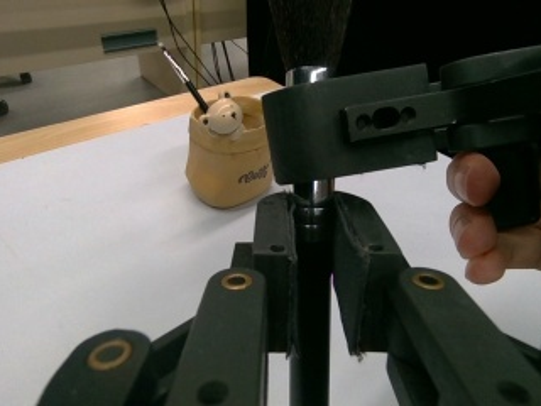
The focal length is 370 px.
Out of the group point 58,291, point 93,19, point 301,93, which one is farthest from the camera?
point 93,19

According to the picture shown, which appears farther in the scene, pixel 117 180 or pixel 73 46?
pixel 73 46

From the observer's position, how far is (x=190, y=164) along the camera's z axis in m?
0.34

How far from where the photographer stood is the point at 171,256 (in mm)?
294

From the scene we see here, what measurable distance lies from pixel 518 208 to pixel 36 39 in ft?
4.89

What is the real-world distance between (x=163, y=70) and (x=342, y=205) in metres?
1.93

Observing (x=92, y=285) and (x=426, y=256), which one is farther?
(x=426, y=256)

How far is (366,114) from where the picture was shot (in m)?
0.08

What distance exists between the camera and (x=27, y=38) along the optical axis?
1.20 metres

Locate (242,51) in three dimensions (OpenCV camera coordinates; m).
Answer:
(-0.142, -0.774, 1.873)

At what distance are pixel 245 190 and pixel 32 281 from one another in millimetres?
178

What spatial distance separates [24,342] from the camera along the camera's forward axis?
0.758ft

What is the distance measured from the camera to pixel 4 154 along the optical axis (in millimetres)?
413

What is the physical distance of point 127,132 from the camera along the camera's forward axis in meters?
0.43

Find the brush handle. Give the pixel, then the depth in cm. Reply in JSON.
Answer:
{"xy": [308, 339], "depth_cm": 9.0}

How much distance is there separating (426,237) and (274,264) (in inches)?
11.62

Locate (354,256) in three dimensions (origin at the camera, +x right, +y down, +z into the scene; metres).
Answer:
(0.018, 0.011, 0.077)

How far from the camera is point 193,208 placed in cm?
33.9
